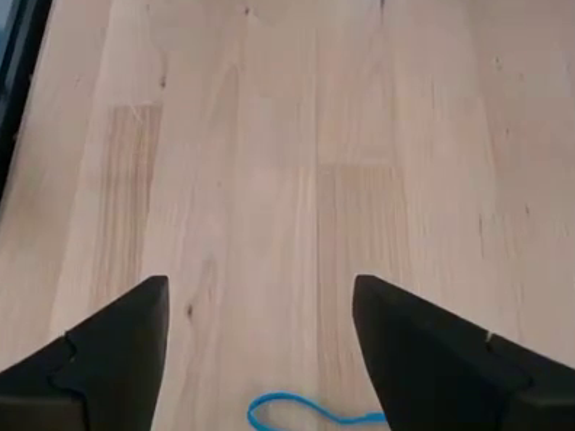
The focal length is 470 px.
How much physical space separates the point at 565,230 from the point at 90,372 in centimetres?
25.5

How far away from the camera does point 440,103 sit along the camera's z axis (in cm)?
28.4

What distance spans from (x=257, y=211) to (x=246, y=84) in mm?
85

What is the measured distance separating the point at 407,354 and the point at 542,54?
0.889 feet

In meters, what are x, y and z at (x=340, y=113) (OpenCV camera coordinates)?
(0.030, -0.059, 0.283)

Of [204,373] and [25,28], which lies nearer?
[204,373]

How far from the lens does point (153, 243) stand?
0.832ft

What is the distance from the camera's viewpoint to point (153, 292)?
3.58 inches

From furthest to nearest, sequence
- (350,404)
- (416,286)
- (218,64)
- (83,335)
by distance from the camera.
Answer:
(218,64) > (416,286) > (350,404) > (83,335)

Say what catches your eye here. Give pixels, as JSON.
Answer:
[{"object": "loose blue rubber band", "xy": [320, 425]}]

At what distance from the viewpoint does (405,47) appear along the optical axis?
29.9 centimetres

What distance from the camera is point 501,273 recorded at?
247 mm

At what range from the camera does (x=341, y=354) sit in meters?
0.232

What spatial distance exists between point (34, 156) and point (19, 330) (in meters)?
0.108

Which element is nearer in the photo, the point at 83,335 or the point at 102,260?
the point at 83,335

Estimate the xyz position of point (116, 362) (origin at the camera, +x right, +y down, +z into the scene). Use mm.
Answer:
(-24, 21, 65)

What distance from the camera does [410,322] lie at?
84 millimetres

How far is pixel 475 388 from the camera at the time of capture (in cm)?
6.8
